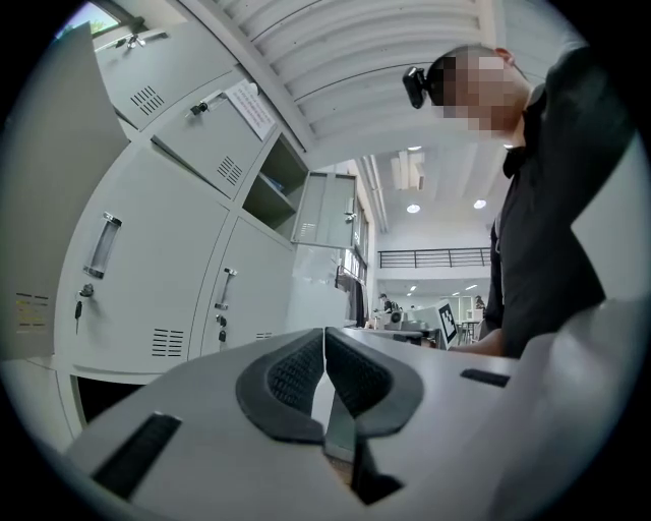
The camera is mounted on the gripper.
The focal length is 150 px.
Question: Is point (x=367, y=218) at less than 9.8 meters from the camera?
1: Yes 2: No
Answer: 1

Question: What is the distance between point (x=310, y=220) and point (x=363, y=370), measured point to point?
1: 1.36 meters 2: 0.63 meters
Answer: 2

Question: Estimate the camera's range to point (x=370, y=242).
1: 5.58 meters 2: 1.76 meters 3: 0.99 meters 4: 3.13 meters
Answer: 1

